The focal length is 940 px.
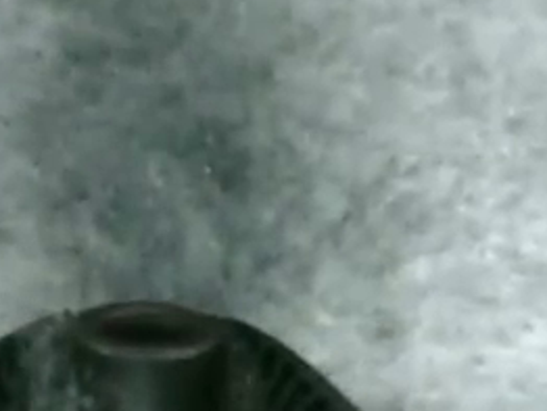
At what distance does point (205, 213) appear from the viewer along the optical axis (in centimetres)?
13.3

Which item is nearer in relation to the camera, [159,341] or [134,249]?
[159,341]

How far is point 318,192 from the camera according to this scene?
0.439ft

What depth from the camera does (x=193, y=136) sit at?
0.431ft

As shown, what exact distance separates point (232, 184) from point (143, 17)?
27mm

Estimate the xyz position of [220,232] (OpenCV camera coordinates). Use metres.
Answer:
(-0.008, 0.004, 0.133)

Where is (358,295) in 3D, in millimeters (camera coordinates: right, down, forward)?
(12, 13, 136)

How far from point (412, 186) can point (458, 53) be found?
0.020 m

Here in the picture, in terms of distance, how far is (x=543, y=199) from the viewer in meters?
0.136

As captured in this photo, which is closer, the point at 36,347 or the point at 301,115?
the point at 36,347

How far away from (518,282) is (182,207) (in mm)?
49

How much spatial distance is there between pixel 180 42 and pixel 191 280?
3.4cm

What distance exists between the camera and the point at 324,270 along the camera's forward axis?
0.135 m

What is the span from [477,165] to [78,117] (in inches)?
2.22

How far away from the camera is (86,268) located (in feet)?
0.436

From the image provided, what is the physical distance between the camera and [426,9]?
0.430 feet

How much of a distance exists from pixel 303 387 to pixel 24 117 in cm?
5.4

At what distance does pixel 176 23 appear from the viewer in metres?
0.129

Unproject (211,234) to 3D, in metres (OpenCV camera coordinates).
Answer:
(-0.009, 0.004, 0.133)

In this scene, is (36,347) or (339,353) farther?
(339,353)

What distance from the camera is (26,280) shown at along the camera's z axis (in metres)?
0.133
